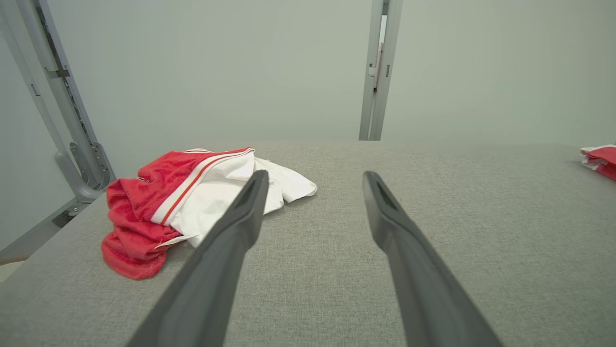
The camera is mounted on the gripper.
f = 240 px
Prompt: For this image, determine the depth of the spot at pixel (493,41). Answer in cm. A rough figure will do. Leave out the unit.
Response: 69

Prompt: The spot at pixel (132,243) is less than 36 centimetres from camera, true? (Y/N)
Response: Y

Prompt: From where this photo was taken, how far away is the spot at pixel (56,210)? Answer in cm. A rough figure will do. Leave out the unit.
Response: 74

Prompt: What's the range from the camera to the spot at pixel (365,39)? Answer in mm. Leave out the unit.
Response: 699

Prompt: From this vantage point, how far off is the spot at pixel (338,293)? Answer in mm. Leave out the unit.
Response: 214

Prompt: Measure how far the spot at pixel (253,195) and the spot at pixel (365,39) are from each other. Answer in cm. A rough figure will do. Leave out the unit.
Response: 75

